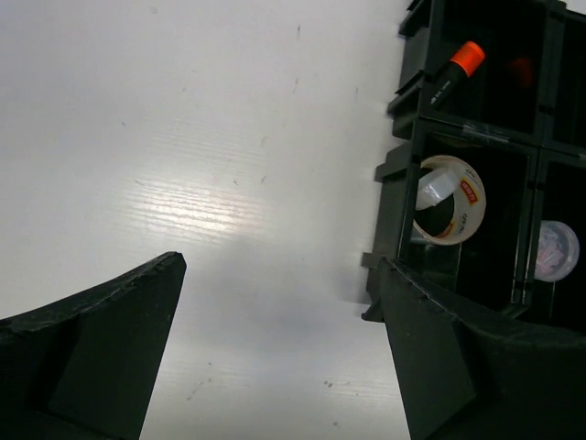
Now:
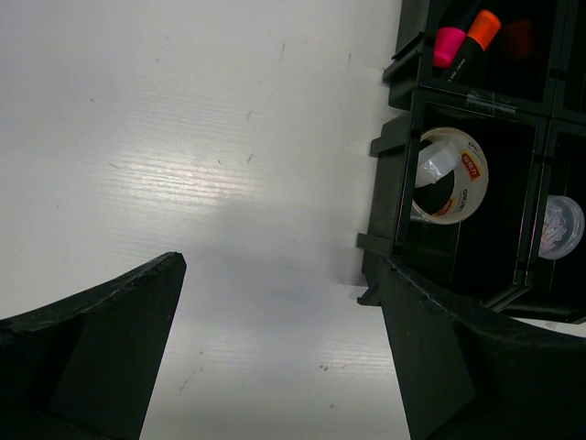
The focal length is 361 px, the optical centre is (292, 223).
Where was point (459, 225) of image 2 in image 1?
[459, 247]
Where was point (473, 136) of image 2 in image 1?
[470, 163]
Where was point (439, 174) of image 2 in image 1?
[438, 197]
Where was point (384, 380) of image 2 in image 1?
[388, 399]
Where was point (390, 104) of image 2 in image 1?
[393, 134]
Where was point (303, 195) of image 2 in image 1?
[312, 215]
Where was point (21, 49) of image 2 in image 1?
[65, 78]
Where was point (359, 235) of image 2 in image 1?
[364, 254]
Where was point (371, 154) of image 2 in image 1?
[376, 179]
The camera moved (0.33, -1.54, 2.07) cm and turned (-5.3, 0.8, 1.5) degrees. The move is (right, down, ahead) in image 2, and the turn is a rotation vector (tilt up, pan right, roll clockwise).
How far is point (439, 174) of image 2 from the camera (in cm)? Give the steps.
Same point in image 1: (438, 197)
Lens distortion: small
With the camera's turn undone = (438, 197) rotated by (5.3, -0.8, -1.5) degrees = (433, 160)
Disparity in y = 160 - 174 = -14 px
Pixels from centre = 160 - 223 = -63 px
Depth = (focal length * move down - pixels from centre * move ahead) / disparity = (361 * (-1.54) - (-63) * 2.07) / (-14) = (-555.94 - (-130.41)) / (-14) = -425.53 / (-14) = 30.4 cm
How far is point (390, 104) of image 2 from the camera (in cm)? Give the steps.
Same point in image 1: (393, 134)
Lens distortion: small
With the camera's turn undone = (393, 134) rotated by (5.3, -0.8, -1.5) degrees = (387, 95)
Disparity in y = 95 - 104 = -9 px, too small to triangulate
Depth: about 34.5 cm
